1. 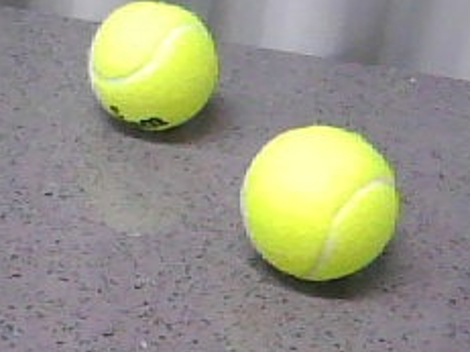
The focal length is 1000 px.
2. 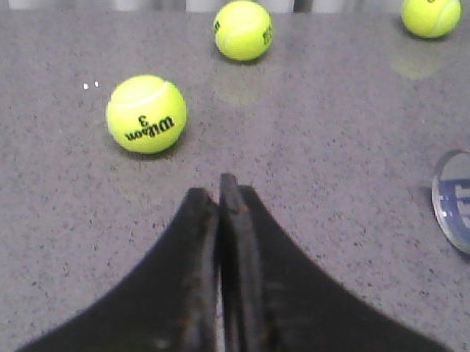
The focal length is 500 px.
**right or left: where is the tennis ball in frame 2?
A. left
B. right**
A

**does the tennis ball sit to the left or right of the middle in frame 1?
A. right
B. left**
A

